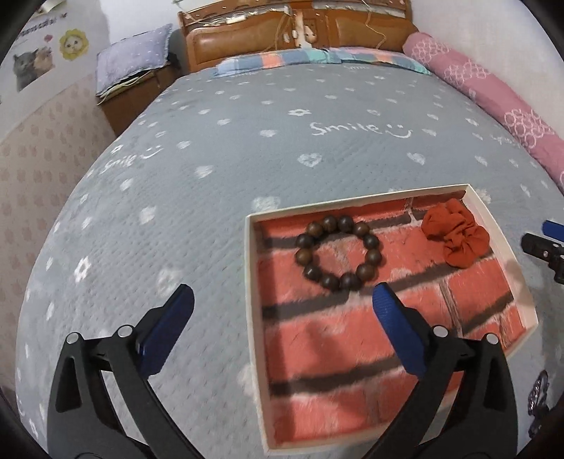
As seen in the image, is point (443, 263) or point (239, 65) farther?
point (239, 65)

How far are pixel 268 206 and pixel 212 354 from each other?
7.72 inches

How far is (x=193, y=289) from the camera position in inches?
8.89

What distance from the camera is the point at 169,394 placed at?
14.8cm

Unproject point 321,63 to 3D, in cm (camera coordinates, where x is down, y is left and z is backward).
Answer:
(-85.6, -20.8, -91.4)

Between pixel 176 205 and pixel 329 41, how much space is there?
1.543 m

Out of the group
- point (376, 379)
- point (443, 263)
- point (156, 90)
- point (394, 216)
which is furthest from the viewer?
point (156, 90)

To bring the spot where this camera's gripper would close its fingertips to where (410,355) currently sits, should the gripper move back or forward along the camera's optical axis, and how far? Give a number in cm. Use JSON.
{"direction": "back", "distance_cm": 6.7}

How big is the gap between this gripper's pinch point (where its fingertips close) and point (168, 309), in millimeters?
70

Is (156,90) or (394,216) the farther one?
(156,90)

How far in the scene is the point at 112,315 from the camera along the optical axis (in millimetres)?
203

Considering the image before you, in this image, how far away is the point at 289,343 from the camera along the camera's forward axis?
18.2cm

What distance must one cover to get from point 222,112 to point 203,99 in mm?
229

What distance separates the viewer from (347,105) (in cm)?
50.1

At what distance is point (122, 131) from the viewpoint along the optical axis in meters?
1.284

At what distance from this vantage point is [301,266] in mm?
224

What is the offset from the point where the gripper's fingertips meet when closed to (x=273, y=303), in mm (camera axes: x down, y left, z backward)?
(43, 8, -78)

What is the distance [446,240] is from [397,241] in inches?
2.49

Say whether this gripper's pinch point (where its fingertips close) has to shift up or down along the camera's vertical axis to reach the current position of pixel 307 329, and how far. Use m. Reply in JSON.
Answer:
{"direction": "down", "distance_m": 0.064}

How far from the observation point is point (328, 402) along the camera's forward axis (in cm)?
14.2

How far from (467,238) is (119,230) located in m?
0.510

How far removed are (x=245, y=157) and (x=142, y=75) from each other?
1386 mm

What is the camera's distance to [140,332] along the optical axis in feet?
0.210

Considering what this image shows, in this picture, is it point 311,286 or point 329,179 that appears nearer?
point 311,286

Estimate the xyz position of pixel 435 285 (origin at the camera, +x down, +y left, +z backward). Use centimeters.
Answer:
(6.7, -17.1, -19.2)

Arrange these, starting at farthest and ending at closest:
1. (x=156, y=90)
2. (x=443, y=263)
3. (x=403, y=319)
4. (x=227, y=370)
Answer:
(x=156, y=90) → (x=443, y=263) → (x=227, y=370) → (x=403, y=319)

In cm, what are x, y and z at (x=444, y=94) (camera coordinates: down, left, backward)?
(-57.5, -71.3, -62.4)
